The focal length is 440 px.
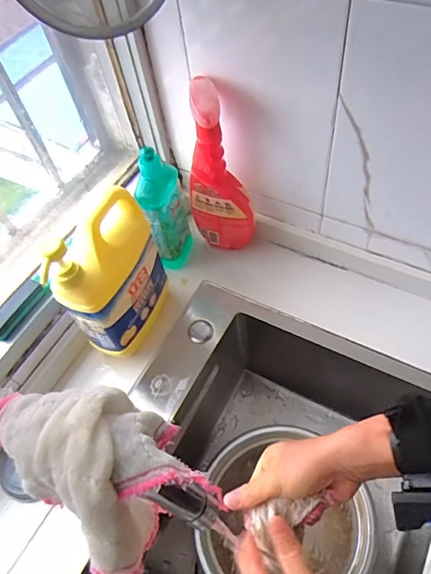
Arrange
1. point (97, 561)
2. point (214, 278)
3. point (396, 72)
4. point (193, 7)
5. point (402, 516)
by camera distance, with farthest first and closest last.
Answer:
point (214, 278) → point (193, 7) → point (396, 72) → point (402, 516) → point (97, 561)

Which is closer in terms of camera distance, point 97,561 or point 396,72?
point 97,561

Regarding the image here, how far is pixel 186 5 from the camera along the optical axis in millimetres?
497

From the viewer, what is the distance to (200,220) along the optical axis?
2.299 feet

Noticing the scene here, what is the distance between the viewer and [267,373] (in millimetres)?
825

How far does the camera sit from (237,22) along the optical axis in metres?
0.496

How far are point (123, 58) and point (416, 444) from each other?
1.858ft

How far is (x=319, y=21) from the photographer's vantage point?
1.475 ft

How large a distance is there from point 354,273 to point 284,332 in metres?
0.151

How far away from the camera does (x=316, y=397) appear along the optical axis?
81.3cm

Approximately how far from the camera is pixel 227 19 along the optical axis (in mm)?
495

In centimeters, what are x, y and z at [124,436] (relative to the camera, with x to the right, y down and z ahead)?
(-5.3, 8.8, 26.4)

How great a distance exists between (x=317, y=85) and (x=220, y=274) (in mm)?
321

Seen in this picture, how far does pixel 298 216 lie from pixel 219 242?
0.134 metres

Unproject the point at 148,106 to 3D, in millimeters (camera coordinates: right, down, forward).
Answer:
(-97, -262, 644)

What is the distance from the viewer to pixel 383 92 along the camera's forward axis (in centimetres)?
46.2

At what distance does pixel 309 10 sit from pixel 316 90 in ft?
0.472

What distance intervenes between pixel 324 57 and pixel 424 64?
0.128 meters

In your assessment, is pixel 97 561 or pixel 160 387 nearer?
pixel 97 561

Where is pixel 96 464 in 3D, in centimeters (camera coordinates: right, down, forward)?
(-6.6, 9.9, 25.4)

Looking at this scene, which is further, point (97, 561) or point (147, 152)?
point (147, 152)

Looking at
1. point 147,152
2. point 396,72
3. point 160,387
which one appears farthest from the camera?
point 160,387

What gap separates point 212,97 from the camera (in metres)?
0.528
